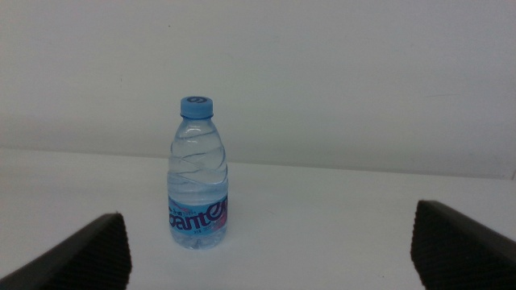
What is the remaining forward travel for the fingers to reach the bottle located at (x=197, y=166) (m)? approximately 0.232 meters
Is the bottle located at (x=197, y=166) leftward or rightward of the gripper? left
